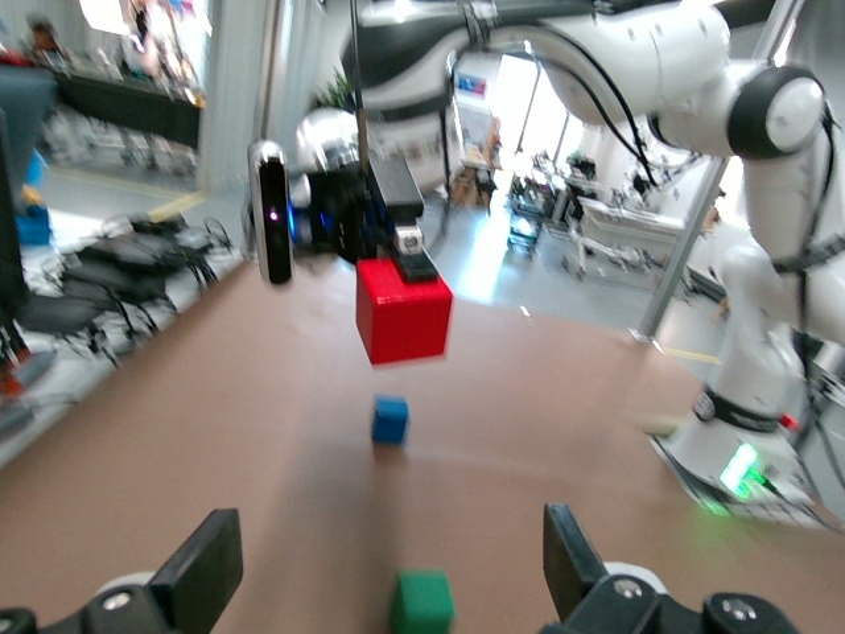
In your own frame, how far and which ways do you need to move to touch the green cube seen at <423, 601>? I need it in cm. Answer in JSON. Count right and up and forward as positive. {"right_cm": 0.6, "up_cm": -22.7, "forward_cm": 29.6}
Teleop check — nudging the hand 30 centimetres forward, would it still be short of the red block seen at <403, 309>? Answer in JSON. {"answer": false}
